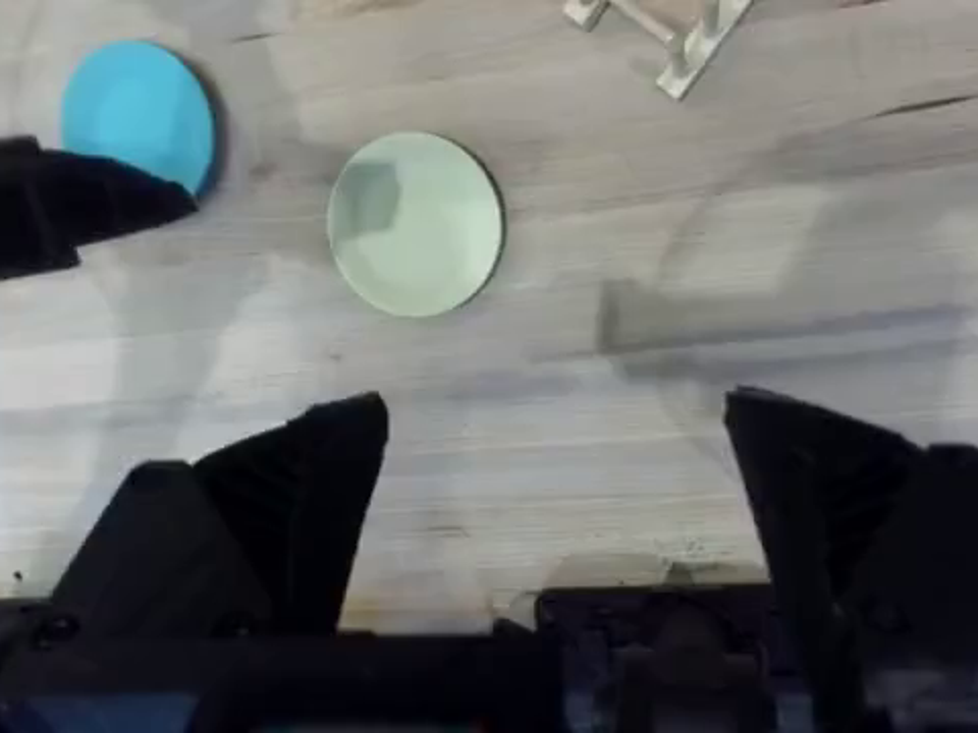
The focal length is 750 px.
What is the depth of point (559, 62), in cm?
44.0
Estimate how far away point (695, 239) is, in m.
0.441
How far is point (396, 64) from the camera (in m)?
0.459
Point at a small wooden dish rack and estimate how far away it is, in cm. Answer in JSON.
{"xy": [675, 39], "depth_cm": 42.0}
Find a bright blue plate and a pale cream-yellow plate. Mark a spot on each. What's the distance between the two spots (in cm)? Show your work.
Bright blue plate: pixel (137, 110), depth ≈ 49.4 cm
Pale cream-yellow plate: pixel (416, 220), depth ≈ 47.2 cm
Difference across the image ≈ 20.4 cm
Depth difference = 49.4 − 47.2 = 2.2 cm
Straight-line distance = √(difference across the image² + depth difference²) = √(20.4² + 2.2²) = 20.5 cm
